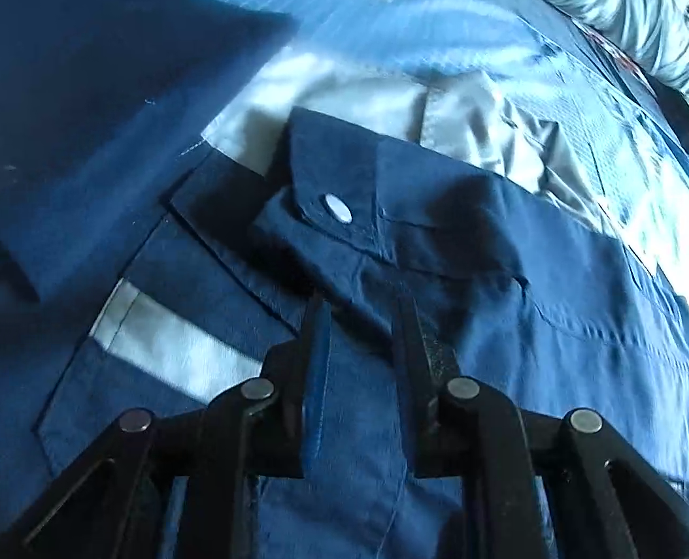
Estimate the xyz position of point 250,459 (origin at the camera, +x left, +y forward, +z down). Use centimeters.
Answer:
(1.8, 6.9, 3.5)

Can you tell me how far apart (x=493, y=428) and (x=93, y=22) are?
313mm

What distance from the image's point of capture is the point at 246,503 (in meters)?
0.057

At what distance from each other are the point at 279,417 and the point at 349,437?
10.1cm

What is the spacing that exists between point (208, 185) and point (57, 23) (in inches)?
6.92

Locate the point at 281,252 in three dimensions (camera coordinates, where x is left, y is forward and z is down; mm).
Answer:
(31, 193, -13)

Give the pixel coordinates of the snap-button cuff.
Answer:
[322, 199]

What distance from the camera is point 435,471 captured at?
0.074m

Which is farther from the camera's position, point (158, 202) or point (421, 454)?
point (158, 202)

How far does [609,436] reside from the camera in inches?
2.52

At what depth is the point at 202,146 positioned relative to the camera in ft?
0.687

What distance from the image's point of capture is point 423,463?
7.4 cm

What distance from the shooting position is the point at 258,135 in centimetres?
23.2

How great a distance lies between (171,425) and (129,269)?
0.354ft

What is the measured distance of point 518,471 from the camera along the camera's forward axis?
59 mm

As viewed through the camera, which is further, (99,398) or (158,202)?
(158,202)

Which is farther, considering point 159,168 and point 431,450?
point 159,168

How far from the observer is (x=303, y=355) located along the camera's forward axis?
9.7cm
